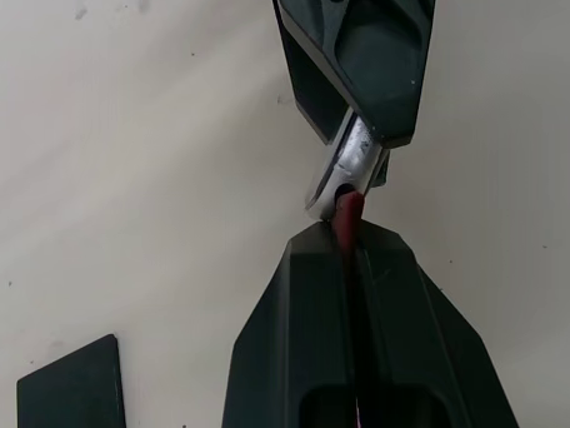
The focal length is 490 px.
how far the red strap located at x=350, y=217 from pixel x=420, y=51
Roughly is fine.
About 3 cm.
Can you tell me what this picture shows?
Dark gripper jaws at the bottom hold a thin red piece next to a shiny silver object, which is held by another dark gripper at the top, above a pale surface.
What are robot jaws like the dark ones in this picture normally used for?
Gripping and holding objects
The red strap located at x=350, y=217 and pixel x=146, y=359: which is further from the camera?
It's pixel x=146, y=359.
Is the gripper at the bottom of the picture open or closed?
Closed, or nearly so
